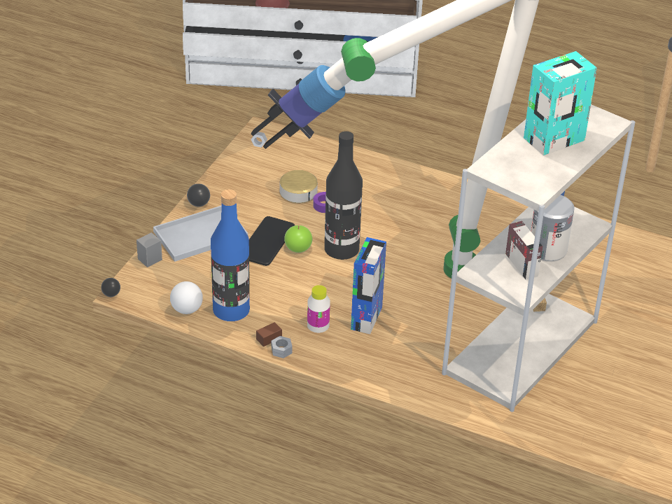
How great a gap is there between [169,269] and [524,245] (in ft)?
2.686

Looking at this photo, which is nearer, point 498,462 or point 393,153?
point 498,462

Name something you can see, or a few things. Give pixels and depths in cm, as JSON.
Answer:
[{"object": "can", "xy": [555, 228], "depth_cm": 283.3}, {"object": "box", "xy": [522, 248], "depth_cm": 282.5}]

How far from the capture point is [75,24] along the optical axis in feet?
17.071

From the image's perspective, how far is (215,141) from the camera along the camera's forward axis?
4718 mm

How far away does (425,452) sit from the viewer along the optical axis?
376.5cm

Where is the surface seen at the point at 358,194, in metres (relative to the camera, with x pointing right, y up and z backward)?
(0.046, 0.119, -3.176)

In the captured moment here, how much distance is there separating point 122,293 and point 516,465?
1140 millimetres

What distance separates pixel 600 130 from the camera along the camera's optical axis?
9.169 feet

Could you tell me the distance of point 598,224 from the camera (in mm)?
2977

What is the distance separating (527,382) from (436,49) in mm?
2359

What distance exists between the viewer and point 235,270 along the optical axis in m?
3.030

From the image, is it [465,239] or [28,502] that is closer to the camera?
[465,239]

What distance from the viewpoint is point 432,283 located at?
10.574 feet

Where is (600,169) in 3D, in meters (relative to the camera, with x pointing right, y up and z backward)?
(0.807, 0.251, -4.664)

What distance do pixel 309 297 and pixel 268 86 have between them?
1964 millimetres

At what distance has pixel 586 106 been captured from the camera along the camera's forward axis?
8.902 ft

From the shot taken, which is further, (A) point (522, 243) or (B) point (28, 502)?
(B) point (28, 502)
